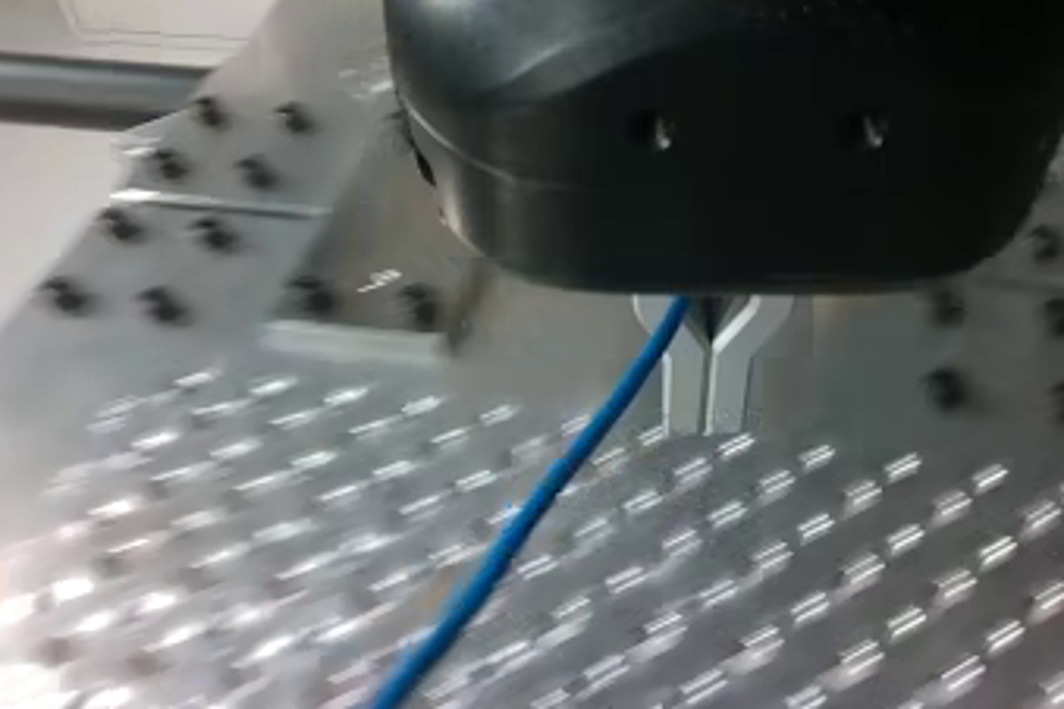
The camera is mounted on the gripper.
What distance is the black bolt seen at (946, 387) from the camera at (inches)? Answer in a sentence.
I'd estimate 9.6 inches.
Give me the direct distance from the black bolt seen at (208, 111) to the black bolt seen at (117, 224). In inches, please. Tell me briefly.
Looks like 2.4 inches.
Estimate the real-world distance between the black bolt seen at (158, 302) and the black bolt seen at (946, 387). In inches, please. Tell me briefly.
Somewhere around 8.3 inches.
